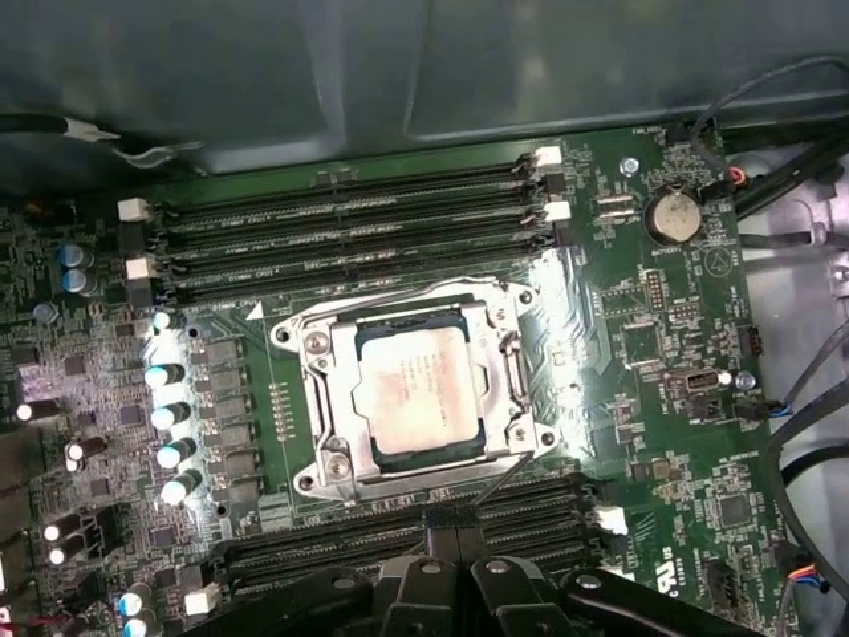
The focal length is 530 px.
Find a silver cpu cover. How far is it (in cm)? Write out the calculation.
Location: (417, 385)
Opposite edges: (308, 407), (523, 370)
Span in the image = sqrt((523 - 308)**2 + (407 - 370)**2) = 218 px
True span ~ 8.2 cm
Distance = focal length * true span / span in the image = 530 * 8.2 / 218 = 19.9 cm
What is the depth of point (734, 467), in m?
0.22
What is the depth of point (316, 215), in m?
0.20
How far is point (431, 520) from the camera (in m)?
0.14
